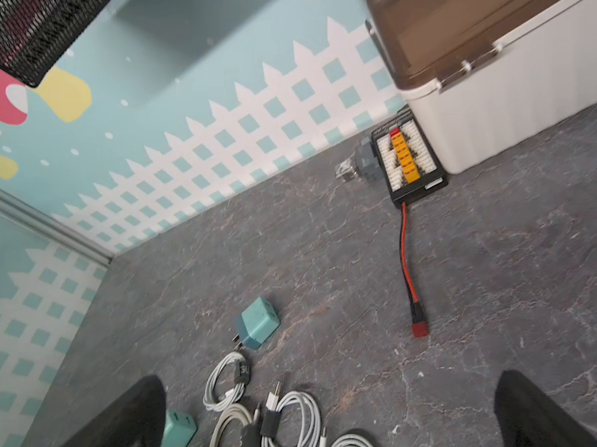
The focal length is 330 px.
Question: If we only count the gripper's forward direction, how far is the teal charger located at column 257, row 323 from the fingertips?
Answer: 241 millimetres

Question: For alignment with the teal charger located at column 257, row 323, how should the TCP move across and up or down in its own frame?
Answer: left by 87 millimetres and down by 204 millimetres

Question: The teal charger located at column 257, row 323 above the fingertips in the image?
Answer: yes

